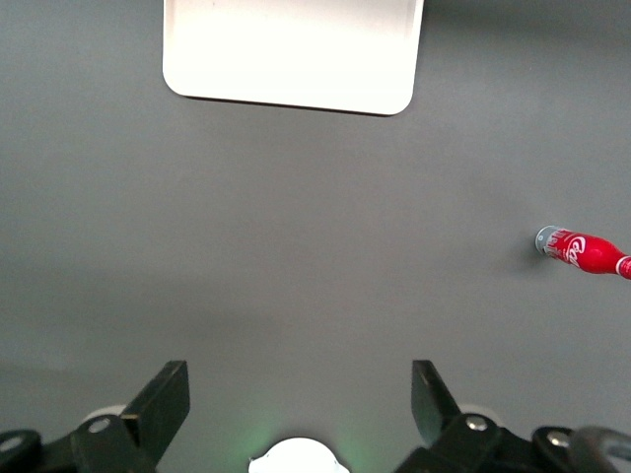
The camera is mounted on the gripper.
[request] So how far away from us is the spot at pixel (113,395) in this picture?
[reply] 65.1cm
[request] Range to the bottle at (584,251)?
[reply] 51.1cm
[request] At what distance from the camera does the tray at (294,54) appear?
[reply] 56.3cm
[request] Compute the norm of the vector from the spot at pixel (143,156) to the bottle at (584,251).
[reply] 65.0cm
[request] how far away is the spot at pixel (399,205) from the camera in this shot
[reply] 61.1cm
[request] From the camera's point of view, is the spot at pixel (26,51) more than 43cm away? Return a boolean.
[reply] true
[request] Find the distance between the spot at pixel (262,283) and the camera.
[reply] 62.5cm
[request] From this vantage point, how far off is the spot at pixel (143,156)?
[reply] 58.1cm
